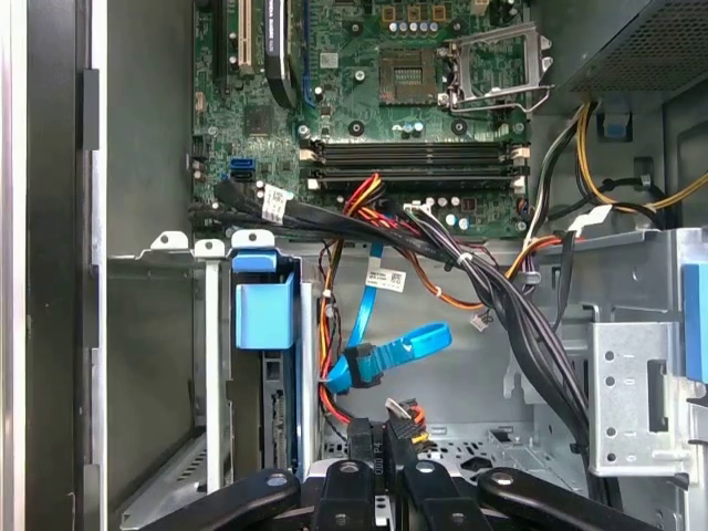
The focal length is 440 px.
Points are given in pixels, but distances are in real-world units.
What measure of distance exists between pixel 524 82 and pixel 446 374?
21.9 cm

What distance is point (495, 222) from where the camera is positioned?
31.9 cm

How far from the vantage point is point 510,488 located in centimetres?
10.5

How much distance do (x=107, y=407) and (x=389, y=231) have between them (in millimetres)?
170

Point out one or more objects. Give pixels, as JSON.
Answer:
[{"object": "looped flat blue cable", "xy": [419, 343]}]

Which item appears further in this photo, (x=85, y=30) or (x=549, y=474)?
(x=549, y=474)

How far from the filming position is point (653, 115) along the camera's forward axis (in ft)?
1.081

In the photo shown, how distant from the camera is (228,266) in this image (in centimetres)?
18.6

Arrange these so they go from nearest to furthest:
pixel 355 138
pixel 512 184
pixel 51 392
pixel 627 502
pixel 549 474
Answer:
pixel 51 392
pixel 627 502
pixel 549 474
pixel 512 184
pixel 355 138

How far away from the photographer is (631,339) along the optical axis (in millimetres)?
172

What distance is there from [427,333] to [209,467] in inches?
4.39

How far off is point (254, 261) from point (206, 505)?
9.8 centimetres

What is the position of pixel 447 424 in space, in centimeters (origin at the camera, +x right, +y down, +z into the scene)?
(7.3, 11.6, 33.1)

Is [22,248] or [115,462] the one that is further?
[115,462]

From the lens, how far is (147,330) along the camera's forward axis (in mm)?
255

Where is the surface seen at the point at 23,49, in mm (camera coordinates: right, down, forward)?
(-123, -83, 163)

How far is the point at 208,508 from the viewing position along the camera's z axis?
9.3cm

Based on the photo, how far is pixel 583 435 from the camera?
0.199m
